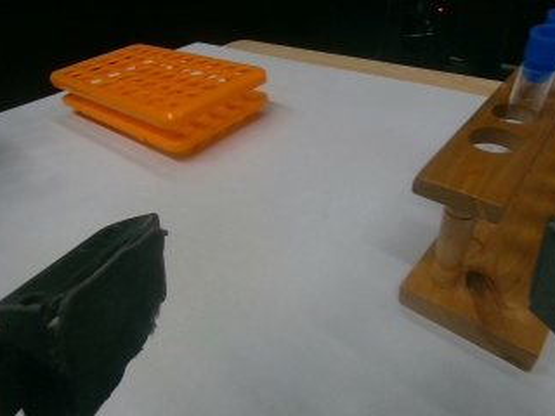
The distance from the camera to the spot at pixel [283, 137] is 0.363 metres.
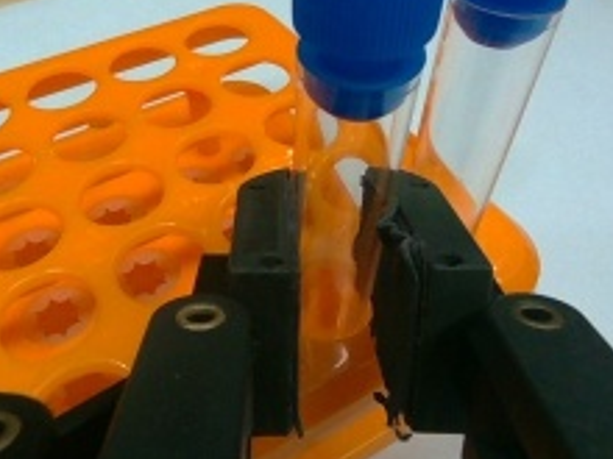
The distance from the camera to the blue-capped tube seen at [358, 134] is 0.062 metres.
